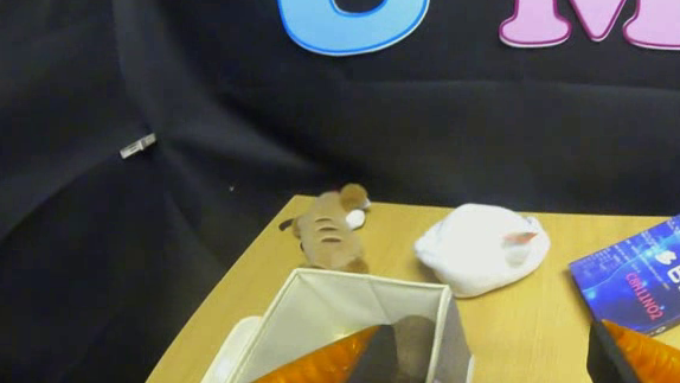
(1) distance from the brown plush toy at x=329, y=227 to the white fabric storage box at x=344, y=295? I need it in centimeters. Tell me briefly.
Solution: About 26.5 centimeters.
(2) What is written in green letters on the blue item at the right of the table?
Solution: The clear lettering on the blue item, which reads CBN11NO2, is red or pink rather than green.
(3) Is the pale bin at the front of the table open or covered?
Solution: It is open at the top, with no lid on it.
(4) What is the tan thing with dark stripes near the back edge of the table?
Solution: It looks like a soft plush animal toy.
